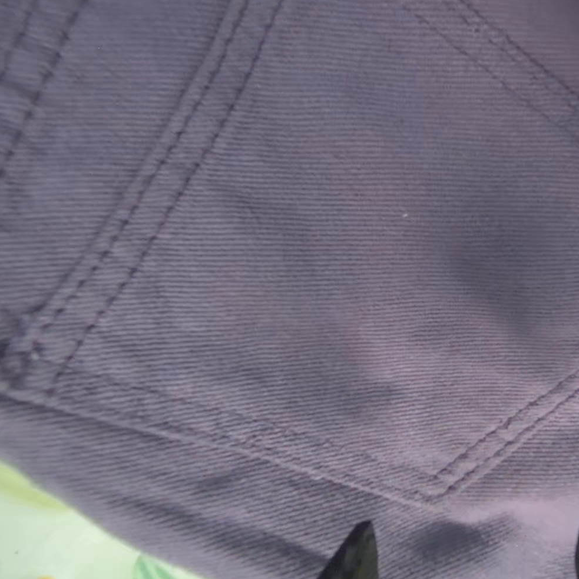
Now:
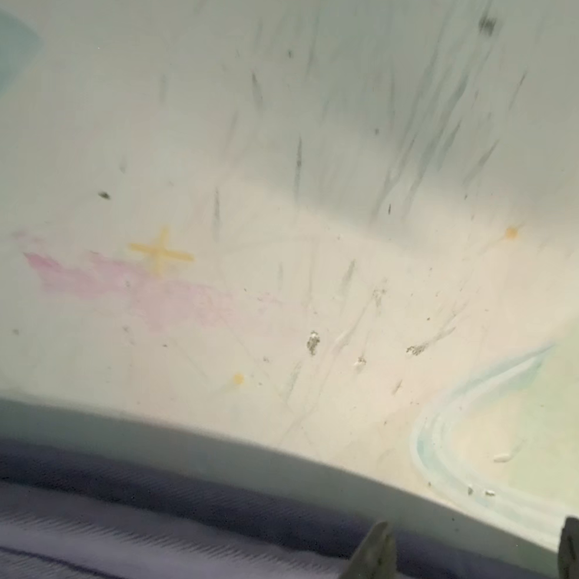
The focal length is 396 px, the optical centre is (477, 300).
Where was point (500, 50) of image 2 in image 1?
out of view
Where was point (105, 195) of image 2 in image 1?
out of view
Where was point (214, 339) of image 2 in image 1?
out of view
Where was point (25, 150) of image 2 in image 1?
out of view
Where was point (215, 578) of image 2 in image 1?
out of view
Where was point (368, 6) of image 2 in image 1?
out of view
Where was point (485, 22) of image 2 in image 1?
out of view
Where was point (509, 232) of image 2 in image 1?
out of view
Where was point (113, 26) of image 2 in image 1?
out of view
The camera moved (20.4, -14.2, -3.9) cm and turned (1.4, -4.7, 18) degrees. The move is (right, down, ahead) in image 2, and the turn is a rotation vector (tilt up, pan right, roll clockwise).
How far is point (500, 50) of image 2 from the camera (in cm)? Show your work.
In image 1: out of view, so can't triangulate
Depth ≈ 14.8 cm
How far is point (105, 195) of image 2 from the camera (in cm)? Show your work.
In image 1: out of view, so can't triangulate
Depth ≈ 14.5 cm
